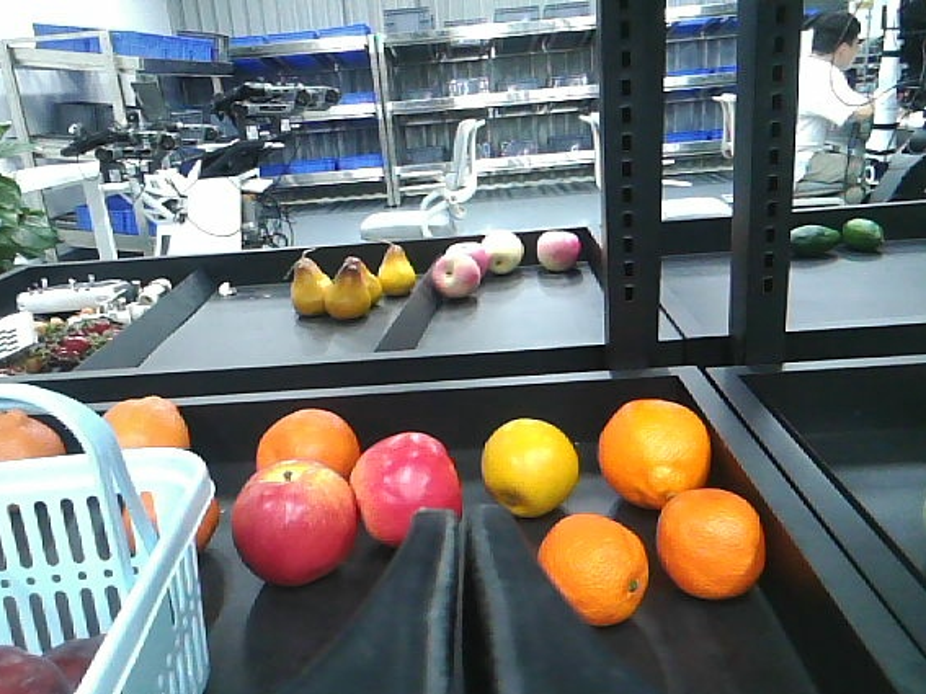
how wide the apple near [293, 518] is in mm? approximately 93 mm
How much distance separates the camera from the apple near [293, 518] in mm? approximately 584 mm
